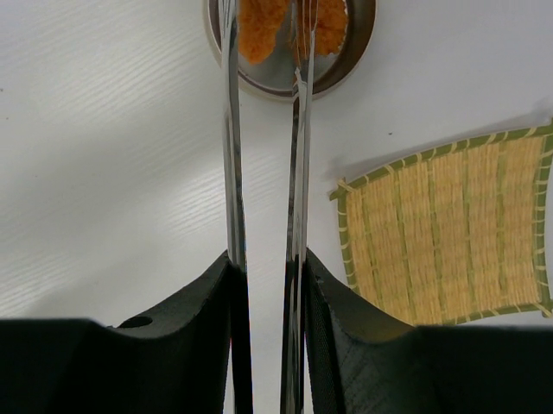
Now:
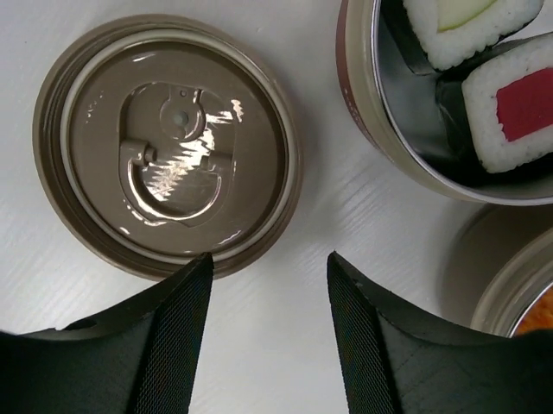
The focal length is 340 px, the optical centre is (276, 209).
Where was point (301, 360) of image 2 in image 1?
[100, 36]
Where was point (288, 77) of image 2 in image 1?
out of view
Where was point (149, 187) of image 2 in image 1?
out of view
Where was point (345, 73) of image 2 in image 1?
out of view
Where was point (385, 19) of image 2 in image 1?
out of view
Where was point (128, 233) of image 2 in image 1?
out of view
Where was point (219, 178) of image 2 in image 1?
out of view
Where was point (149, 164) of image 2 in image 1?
out of view
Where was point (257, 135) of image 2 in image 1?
out of view
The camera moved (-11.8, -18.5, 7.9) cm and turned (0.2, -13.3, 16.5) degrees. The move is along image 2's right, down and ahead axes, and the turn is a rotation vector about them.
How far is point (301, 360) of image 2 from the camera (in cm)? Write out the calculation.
Match in image 1: (100, 36)
Lens distortion: small
With the camera's turn undone = (100, 36) rotated by (-0.2, 13.3, -16.5) degrees = (154, 95)
Parallax in y = 95 - 360 = -265 px
Pixels from centre = 95 - 209 = -114 px
Depth = (focal length * move down - pixels from centre * move ahead) / parallax = (340 * (-18.5) - (-114) * 7.9) / (-265) = (-6290 - (-900.6)) / (-265) = -5389.4 / (-265) = 20.3 cm
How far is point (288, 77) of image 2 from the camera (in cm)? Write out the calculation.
Match in image 1: out of view, so can't triangulate
Estimated depth ≈ 14.7 cm
